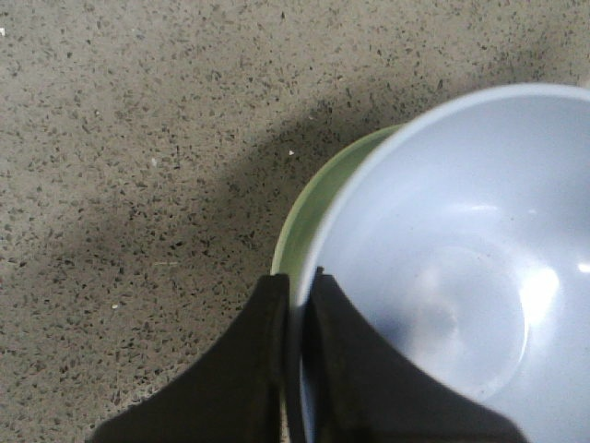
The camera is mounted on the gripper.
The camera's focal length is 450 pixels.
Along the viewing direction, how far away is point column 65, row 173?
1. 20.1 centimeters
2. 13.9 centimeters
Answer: 1.
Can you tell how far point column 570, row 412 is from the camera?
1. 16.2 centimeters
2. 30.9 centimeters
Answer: 1.
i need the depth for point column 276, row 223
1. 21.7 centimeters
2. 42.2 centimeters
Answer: 1.
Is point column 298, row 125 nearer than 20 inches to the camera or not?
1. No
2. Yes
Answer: 2.
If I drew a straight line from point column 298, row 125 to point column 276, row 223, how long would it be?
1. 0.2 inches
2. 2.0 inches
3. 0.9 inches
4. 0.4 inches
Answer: 2.
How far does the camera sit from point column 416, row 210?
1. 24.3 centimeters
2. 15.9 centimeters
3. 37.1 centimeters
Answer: 2.
